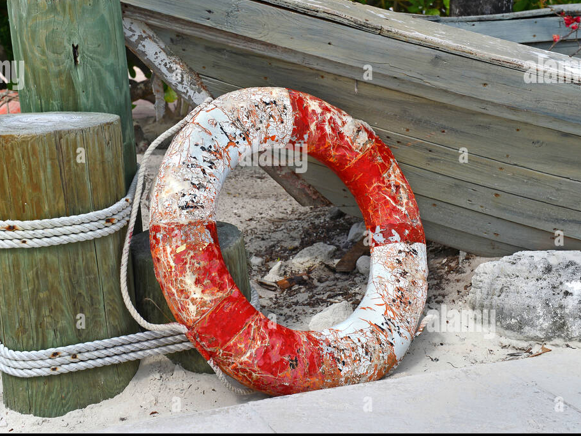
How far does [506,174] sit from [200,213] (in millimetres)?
1285

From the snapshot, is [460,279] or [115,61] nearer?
[115,61]

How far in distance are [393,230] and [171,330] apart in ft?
3.08

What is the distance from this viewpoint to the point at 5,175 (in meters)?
2.21

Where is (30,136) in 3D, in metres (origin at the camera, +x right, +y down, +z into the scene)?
(-0.81, -0.25, 2.17)

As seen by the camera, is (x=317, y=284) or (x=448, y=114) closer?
(x=448, y=114)

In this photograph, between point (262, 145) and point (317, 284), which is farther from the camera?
point (317, 284)

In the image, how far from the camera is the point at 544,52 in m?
3.10

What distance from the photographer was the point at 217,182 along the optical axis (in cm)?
246

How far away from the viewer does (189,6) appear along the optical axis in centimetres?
266

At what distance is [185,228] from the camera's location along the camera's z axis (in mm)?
2332

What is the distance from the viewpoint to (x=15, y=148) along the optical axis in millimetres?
2179

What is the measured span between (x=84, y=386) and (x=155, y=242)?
22.6 inches

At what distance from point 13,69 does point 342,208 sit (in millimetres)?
3775

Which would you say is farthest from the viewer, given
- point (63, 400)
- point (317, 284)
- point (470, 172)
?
point (317, 284)

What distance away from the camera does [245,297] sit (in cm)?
246

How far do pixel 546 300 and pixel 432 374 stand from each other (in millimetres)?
610

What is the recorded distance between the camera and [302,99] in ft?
8.68

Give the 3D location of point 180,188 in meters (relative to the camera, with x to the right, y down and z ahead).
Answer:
(-0.37, -0.10, 2.37)

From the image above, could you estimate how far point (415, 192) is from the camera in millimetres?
3010

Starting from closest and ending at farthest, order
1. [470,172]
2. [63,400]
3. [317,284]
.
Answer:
[63,400] → [470,172] → [317,284]

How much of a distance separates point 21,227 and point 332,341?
1101 mm
